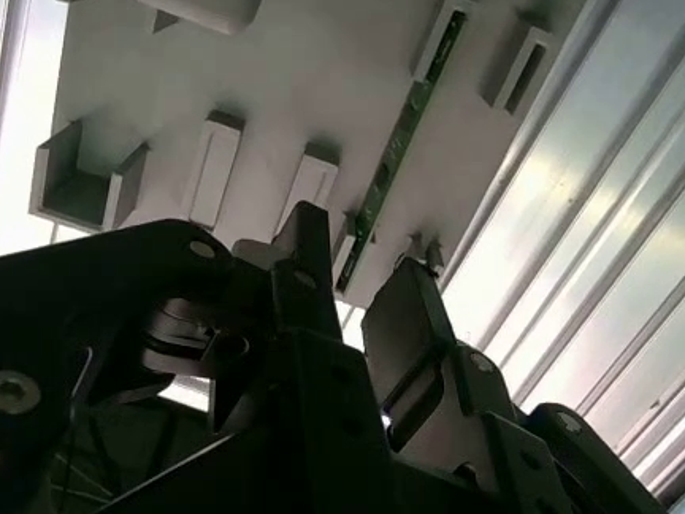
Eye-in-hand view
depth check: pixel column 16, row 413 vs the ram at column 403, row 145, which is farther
the ram at column 403, row 145
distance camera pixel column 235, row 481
approximately 7.6 cm
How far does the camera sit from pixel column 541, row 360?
approximately 36.4 cm
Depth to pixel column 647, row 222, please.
approximately 32.4 cm
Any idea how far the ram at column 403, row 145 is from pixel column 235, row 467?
approximately 23.4 cm
